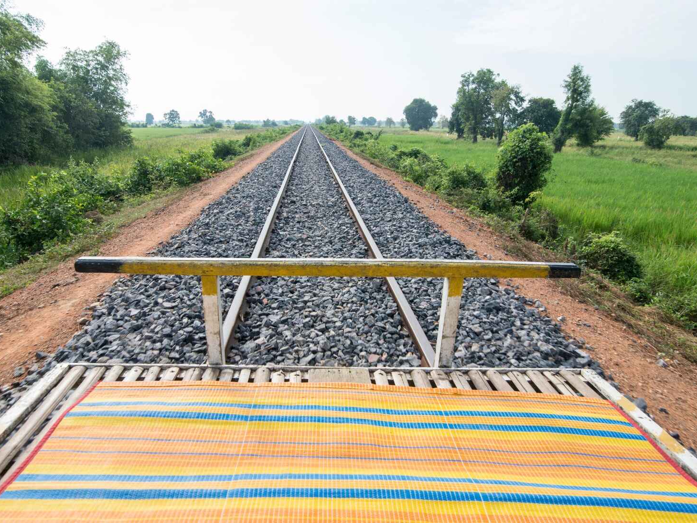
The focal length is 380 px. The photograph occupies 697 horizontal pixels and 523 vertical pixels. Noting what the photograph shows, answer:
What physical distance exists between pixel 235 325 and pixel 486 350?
2.21 m

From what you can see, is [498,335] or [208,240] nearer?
[498,335]

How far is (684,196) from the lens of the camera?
12481 mm

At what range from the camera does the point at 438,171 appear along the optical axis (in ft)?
46.2

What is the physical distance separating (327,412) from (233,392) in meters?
0.57

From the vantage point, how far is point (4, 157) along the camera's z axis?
48.1 ft

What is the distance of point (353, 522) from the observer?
148 centimetres

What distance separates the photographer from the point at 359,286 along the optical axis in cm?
434

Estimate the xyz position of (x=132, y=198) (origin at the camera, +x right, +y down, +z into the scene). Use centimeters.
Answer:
(-637, -186, 1078)

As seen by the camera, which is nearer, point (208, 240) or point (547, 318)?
point (547, 318)

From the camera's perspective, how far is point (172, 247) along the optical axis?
5.66 metres

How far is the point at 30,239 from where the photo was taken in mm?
6683

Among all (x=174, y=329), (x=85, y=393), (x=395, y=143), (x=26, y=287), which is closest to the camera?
(x=85, y=393)

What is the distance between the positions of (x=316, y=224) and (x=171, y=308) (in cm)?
379

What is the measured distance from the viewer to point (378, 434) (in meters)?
1.96

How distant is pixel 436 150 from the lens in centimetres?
2934

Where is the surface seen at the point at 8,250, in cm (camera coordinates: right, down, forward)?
(-595, -19, 632)

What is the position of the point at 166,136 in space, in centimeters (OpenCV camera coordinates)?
(-2348, -1614, 4745)

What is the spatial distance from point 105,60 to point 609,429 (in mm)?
34792

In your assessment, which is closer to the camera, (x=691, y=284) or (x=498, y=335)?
(x=498, y=335)

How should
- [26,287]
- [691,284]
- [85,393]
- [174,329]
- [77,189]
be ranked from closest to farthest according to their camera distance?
[85,393]
[174,329]
[26,287]
[691,284]
[77,189]

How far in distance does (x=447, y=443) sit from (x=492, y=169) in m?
12.7

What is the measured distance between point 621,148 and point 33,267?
4794cm
